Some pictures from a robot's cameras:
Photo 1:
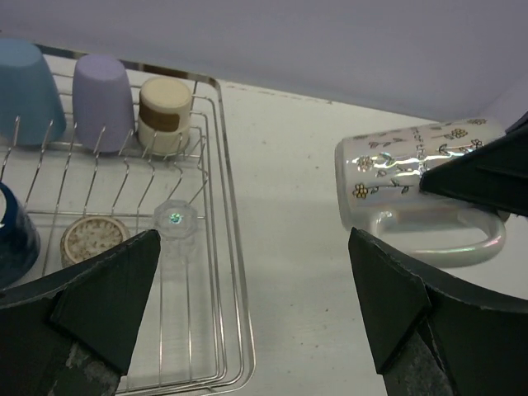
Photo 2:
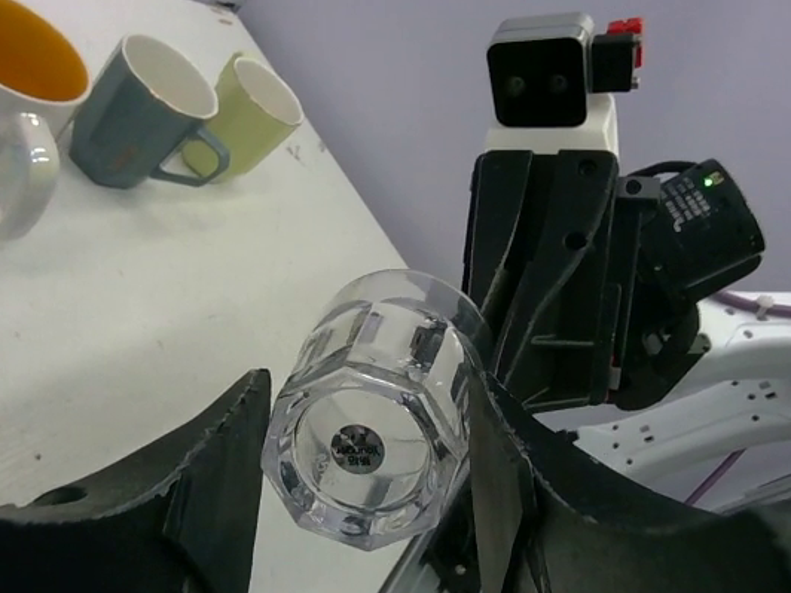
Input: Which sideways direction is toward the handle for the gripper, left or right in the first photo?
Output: Right.
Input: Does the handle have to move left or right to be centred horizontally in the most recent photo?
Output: Right.
